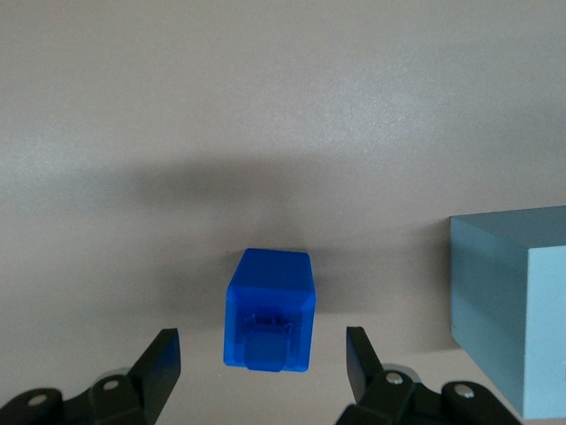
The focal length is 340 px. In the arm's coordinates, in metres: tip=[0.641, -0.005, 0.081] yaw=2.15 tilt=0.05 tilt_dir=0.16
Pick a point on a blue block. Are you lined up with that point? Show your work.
Blue block: pixel (271, 320)
Going straight down, the gripper lands at: (267, 318)
Error right in the picture ~ 0.001 m
Error up in the picture ~ -0.003 m
Picture right, in the arm's axes = (cos(yaw), sin(yaw)) = (cos(2.15), sin(2.15)) = (-0.547, 0.837)
Picture up, in the arm's axes = (-sin(yaw), cos(yaw)) = (-0.837, -0.547)
Move = error right * picture right + error up * picture up = 0.001 * (-0.547, 0.837) + (-0.003) * (-0.837, -0.547) = (0.002, 0.002) m
Goal = tip + move = (0.641, -0.005) + (0.002, 0.002) = (0.643, -0.003) m
Distance to move = sqrt(0.002**2 + 0.002**2) = 0.003 m
Lined up (within 0.02 m)? 0.003 < 0.02, so yes
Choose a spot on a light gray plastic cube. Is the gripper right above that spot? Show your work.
Light gray plastic cube: pixel (514, 305)
Going straight down, the gripper lands at: (267, 318)
Error right in the picture ~ 0.124 m
Error up in the picture ~ 0.001 m
Picture right, in the arm's axes = (cos(yaw), sin(yaw)) = (cos(2.15), sin(2.15)) = (-0.547, 0.837)
Picture up, in the arm's axes = (-sin(yaw), cos(yaw)) = (-0.837, -0.547)
Move = error right * picture right + error up * picture up = 0.124 * (-0.547, 0.837) + 0.001 * (-0.837, -0.547) = (-0.069, 0.103) m
Goal = tip + move = (0.641, -0.005) + (-0.069, 0.103) = (0.572, 0.098) m
Distance to move = sqrt((-0.069)**2 + 0.103**2) = 0.124 m
Lined up (within 0.02 m)? 0.124 >= 0.02, so no
